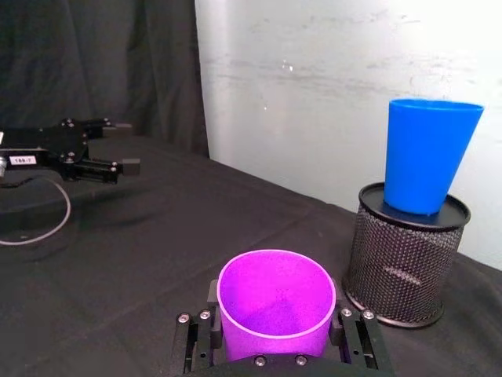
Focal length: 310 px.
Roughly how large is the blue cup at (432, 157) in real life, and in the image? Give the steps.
Actual size ≈ 9.2 cm
Endpoints: (429, 214), (436, 101)
Size in pixels = √((436 − 429)² + (214 − 101)²) = 113 px
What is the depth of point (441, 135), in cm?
21.0
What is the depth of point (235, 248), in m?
0.360
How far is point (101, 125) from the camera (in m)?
0.382
